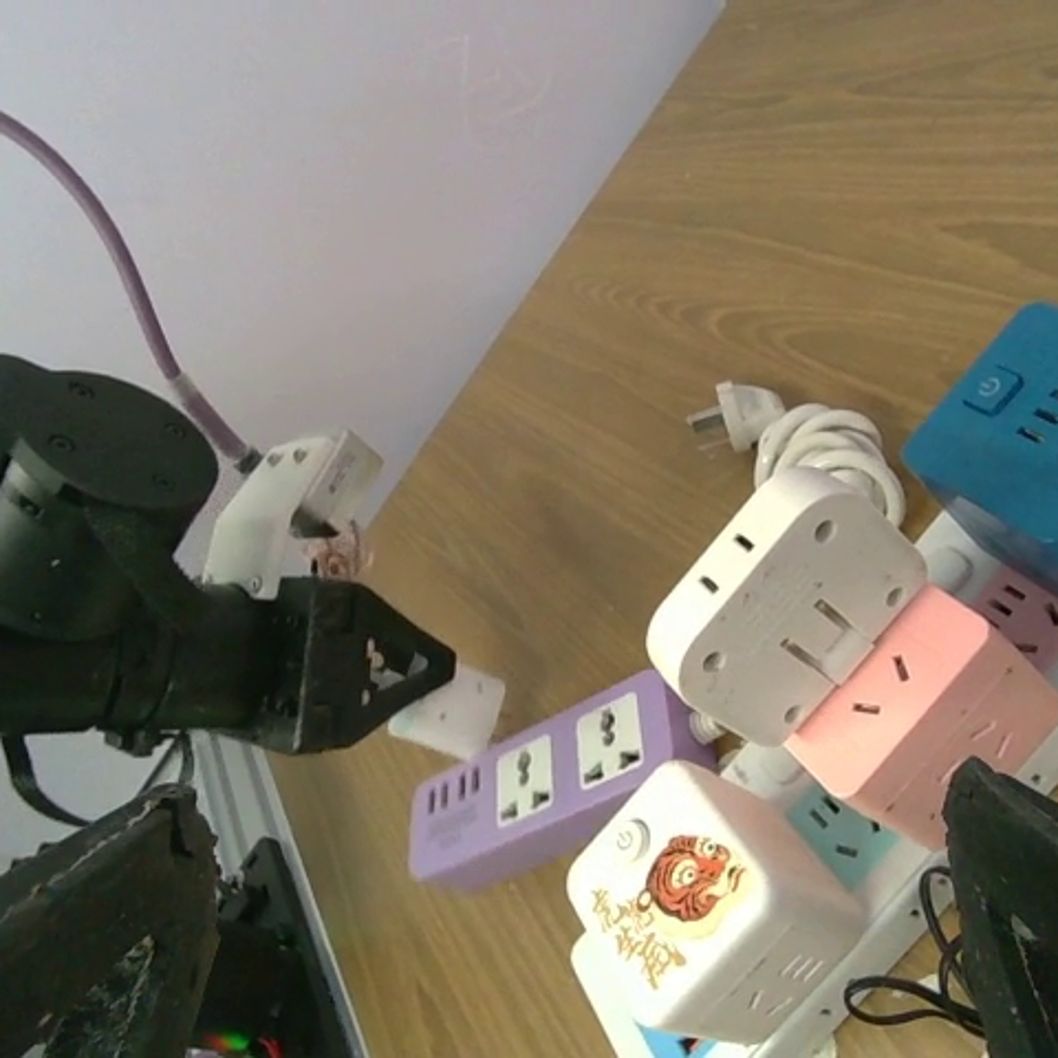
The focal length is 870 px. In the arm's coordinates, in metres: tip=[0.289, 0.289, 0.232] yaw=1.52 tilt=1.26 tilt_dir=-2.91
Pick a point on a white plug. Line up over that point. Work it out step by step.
White plug: at (807, 574)
Where the gripper would land: right of the image
Offset right in the image ≈ -0.003 m
Offset up in the image ≈ 0.086 m
Image right, in the arm's axes = (cos(yaw), sin(yaw)) = (cos(1.52), sin(1.52)) = (0.051, 0.999)
Image up, in the arm's axes = (-sin(yaw), cos(yaw)) = (-0.999, 0.051)
Move = offset right × image right + offset up × image up = -0.003 × (0.051, 0.999) + 0.086 × (-0.999, 0.051) = (-0.086, 0.001) m
Goal = tip + move = (0.289, 0.289) + (-0.086, 0.001) = (0.203, 0.290) m
Length of the move = √((-0.086)² + 0.001²) = 0.086 m
Already lined up (within 0.02 m)? 0.086 ≥ 0.02, so no
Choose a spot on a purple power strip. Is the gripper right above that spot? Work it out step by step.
Purple power strip: at (538, 794)
Where the gripper would land: right of the image
Offset right in the image ≈ -0.187 m
Offset up in the image ≈ 0.116 m
Image right, in the arm's axes = (cos(yaw), sin(yaw)) = (cos(1.52), sin(1.52)) = (0.051, 0.999)
Image up, in the arm's axes = (-sin(yaw), cos(yaw)) = (-0.999, 0.051)
Move = offset right × image right + offset up × image up = -0.187 × (0.051, 0.999) + 0.116 × (-0.999, 0.051) = (-0.125, -0.181) m
Goal = tip + move = (0.289, 0.289) + (-0.125, -0.181) = (0.164, 0.108) m
Length of the move = √((-0.125)² + (-0.181)²) = 0.220 m
Lined up (within 0.02 m)? 0.220 ≥ 0.02, so no
